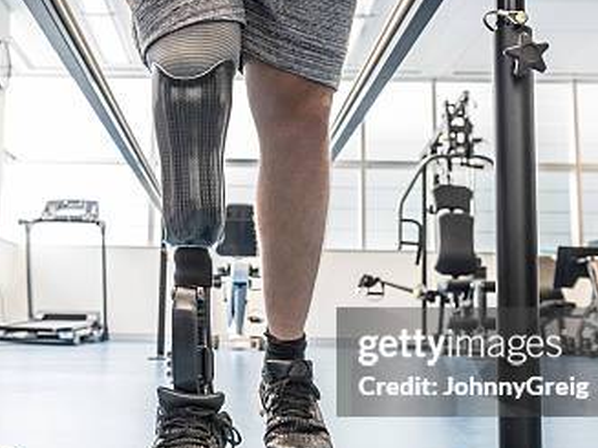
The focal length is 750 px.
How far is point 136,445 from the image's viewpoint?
43.0 inches

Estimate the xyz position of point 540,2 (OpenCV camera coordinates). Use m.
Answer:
(1.69, -1.56, 5.45)

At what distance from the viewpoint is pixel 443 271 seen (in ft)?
13.8

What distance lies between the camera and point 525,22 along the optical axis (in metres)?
0.84

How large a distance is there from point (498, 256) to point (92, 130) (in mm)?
6332

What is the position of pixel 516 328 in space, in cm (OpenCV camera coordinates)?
(23, 11, 80)

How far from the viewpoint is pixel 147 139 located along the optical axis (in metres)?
7.03

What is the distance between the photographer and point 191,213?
0.81m

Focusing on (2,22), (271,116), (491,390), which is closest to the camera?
(271,116)

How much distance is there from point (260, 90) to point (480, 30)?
5394mm

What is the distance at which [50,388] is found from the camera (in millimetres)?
1947

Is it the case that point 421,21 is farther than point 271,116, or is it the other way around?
point 421,21

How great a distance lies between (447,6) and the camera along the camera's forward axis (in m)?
5.55

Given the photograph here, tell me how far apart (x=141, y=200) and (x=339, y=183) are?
188cm

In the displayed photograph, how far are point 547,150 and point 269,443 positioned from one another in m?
6.83

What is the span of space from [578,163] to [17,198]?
17.2 feet

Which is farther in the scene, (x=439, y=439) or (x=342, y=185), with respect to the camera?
(x=342, y=185)

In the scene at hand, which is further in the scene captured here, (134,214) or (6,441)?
(134,214)

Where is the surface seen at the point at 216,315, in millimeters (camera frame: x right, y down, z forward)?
(-768, 849, 6887)

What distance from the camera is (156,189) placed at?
96.5 inches

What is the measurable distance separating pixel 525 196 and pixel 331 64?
29 centimetres

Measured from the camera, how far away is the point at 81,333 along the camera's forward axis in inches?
209

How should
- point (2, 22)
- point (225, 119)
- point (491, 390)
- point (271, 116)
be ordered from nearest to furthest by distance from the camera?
point (225, 119)
point (271, 116)
point (491, 390)
point (2, 22)
